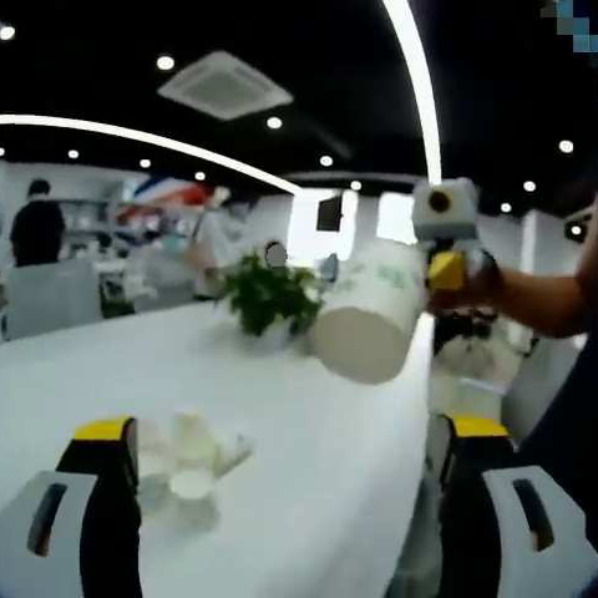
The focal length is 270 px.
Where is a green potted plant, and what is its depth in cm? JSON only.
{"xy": [272, 298], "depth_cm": 80.6}
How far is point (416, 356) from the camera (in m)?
0.954
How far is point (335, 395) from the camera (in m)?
0.658
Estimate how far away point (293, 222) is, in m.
6.221
